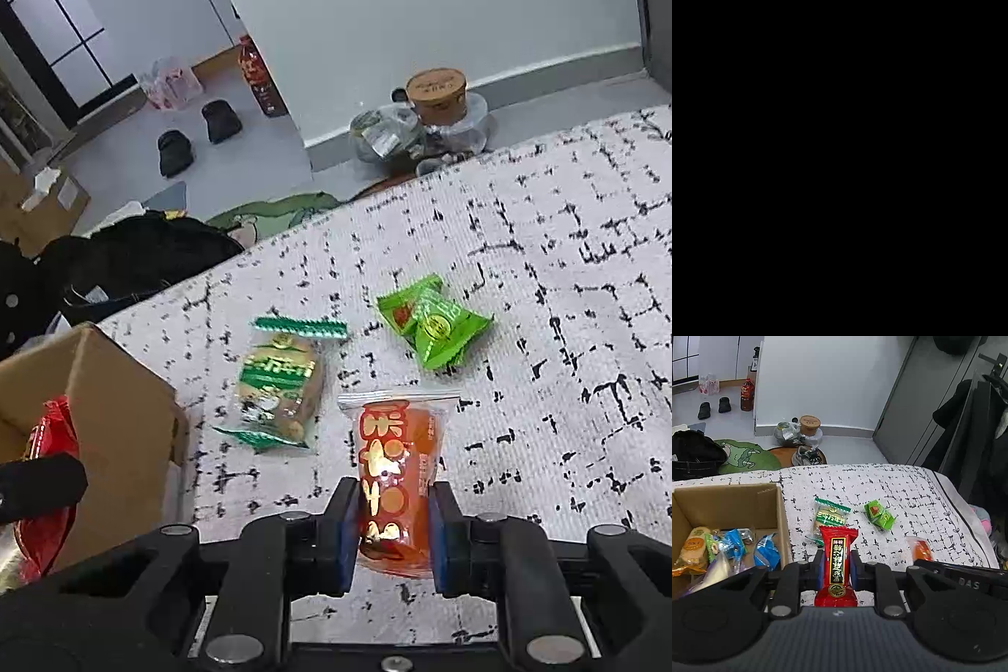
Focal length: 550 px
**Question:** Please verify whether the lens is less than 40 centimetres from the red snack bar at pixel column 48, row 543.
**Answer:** Yes

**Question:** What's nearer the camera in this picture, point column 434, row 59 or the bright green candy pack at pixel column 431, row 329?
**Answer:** The bright green candy pack at pixel column 431, row 329, by the look of it.

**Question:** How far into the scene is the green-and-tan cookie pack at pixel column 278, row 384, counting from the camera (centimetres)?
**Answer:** It's 30.2 centimetres away.

